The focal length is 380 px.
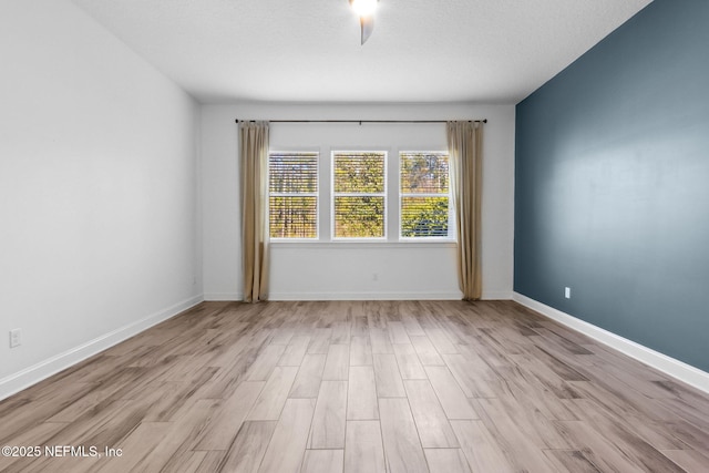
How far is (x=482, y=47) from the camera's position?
3.78 meters

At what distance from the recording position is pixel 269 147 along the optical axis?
18.5 feet

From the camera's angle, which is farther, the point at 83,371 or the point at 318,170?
the point at 318,170

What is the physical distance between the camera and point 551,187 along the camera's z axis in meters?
4.61

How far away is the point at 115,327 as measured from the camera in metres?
3.56

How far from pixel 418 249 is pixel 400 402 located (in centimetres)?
356

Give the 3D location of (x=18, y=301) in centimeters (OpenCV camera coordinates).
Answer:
(-220, 43, 251)

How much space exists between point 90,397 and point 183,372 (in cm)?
57

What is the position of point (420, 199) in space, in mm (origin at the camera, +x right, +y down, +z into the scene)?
(987, -548, 5750)

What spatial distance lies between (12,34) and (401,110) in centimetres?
432

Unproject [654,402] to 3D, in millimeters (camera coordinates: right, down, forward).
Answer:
(1806, 1002, 2314)

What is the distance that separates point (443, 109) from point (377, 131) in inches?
40.4

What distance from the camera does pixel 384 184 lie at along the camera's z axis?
5.72 metres

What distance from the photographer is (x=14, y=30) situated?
2.49m

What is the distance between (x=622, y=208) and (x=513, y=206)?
2.32m

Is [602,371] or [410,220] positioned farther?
[410,220]

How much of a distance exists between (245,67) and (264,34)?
2.69 ft

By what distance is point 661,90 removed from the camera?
2.93 meters

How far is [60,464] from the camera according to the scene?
5.51 feet

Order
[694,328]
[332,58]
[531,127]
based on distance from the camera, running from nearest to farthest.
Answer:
[694,328]
[332,58]
[531,127]

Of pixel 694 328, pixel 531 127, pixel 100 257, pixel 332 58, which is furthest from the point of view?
pixel 531 127

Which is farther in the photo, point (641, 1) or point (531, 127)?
point (531, 127)

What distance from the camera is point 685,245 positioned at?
273cm
